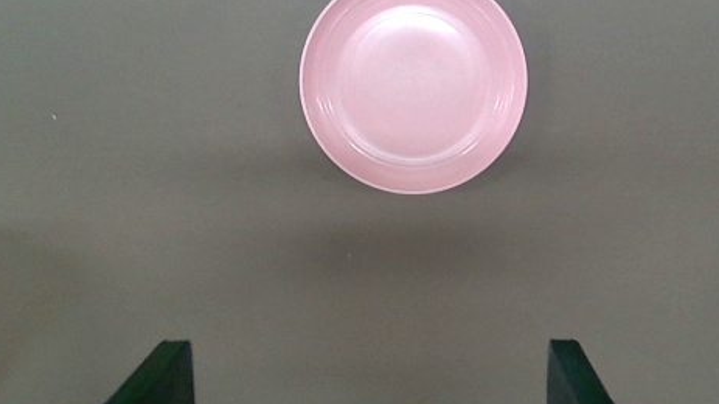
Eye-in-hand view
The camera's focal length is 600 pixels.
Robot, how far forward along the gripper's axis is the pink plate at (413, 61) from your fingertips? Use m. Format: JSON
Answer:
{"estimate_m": 0.379}
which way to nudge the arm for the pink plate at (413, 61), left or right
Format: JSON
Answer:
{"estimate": "right"}
